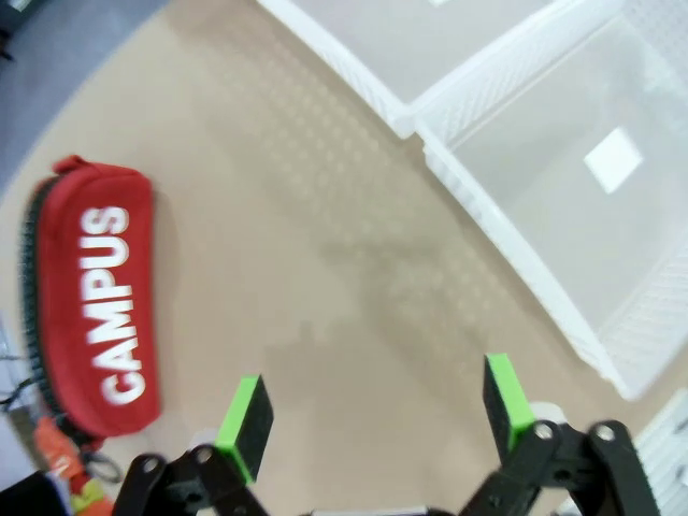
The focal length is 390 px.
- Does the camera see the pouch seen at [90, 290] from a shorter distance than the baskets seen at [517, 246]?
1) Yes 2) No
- 2)
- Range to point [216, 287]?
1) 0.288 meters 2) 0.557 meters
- 1)
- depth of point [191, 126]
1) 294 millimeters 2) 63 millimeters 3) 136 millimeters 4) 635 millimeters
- 1)
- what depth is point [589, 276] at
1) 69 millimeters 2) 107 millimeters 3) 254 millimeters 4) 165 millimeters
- 3)
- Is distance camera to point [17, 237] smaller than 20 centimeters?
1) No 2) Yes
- 1)
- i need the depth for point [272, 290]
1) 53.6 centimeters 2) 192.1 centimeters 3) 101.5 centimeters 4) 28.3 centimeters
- 4)
